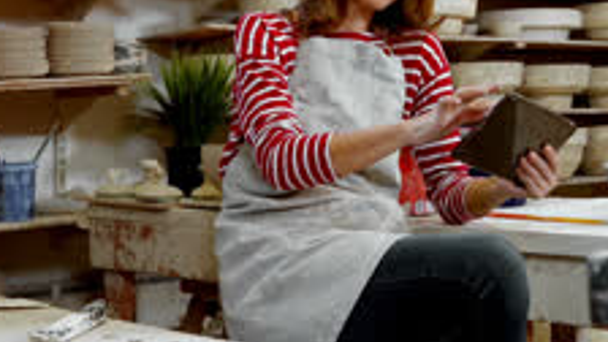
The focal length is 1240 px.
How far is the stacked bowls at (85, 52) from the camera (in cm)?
378.3
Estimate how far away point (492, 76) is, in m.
4.645
